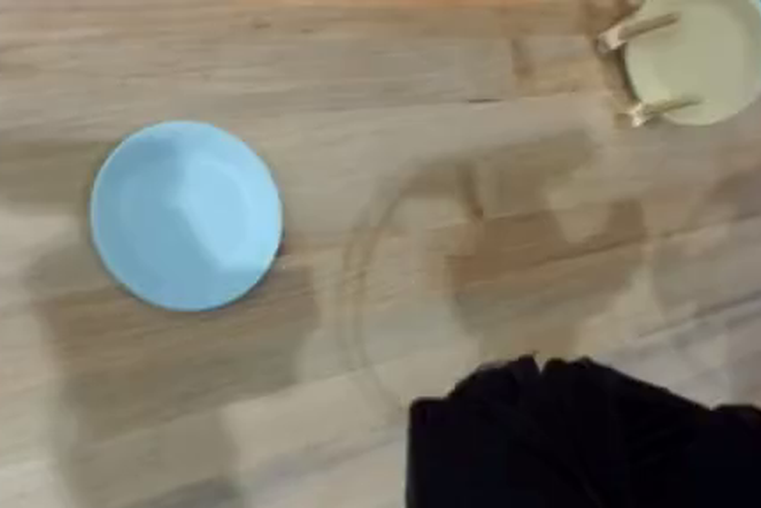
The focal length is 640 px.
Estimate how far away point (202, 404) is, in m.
0.426
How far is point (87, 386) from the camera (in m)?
0.392
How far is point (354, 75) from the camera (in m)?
0.448
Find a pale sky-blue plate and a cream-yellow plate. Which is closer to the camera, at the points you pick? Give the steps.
Pale sky-blue plate: pixel (186, 215), depth ≈ 40.2 cm
Cream-yellow plate: pixel (698, 57), depth ≈ 50.5 cm
Depths: 40.2 < 50.5
Answer: pale sky-blue plate
